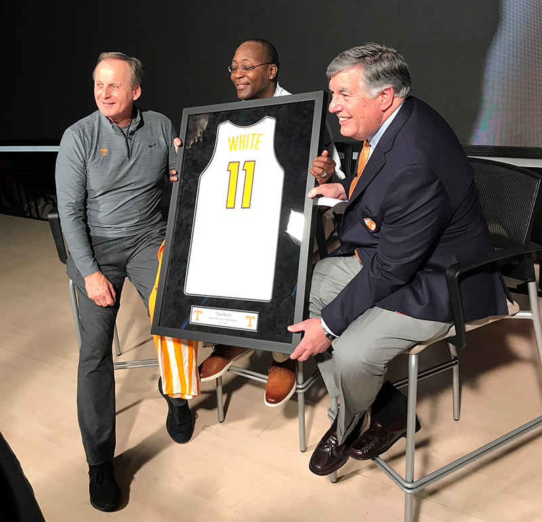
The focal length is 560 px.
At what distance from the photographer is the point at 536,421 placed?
1786 millimetres

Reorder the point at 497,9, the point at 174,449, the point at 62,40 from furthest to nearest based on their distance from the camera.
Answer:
the point at 62,40, the point at 497,9, the point at 174,449

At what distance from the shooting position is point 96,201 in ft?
6.85

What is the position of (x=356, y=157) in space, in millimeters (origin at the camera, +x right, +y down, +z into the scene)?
(494, -602, 3271)

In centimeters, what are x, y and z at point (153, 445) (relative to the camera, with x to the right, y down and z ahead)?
(-45, 70, 215)

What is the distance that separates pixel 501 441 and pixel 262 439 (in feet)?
2.81

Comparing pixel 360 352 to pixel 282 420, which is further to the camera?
pixel 282 420

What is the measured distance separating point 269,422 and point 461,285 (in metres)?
1.02

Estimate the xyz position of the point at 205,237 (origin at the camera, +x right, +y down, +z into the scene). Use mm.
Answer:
(-211, -74, 1816)

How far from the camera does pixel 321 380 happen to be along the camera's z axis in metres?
2.55

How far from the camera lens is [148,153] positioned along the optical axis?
2.13m

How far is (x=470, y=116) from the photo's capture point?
131 inches

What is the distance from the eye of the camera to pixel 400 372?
2.52m

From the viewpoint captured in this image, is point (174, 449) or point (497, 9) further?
point (497, 9)

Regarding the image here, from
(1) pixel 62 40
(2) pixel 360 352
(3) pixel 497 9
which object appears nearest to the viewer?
(2) pixel 360 352

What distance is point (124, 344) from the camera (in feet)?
9.89

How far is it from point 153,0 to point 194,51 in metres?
0.60

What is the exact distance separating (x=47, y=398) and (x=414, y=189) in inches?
74.5

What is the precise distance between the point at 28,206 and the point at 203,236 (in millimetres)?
4631

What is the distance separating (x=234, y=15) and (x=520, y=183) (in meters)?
3.10

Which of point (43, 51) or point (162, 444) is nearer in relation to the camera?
point (162, 444)

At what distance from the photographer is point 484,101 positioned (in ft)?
10.7

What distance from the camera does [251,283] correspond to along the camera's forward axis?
5.61 feet
